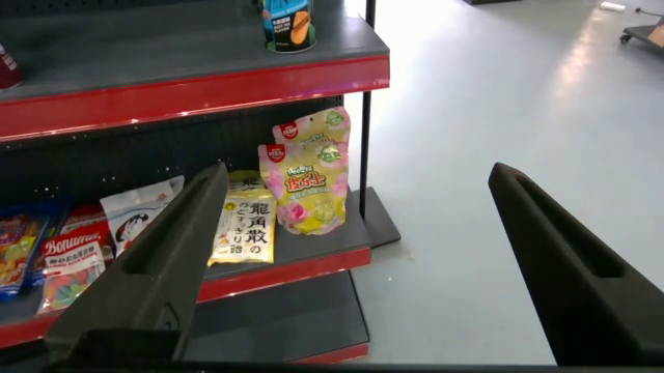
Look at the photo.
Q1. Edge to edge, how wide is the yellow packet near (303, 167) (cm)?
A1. 16 cm

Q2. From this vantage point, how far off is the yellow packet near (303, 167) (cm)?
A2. 66 cm

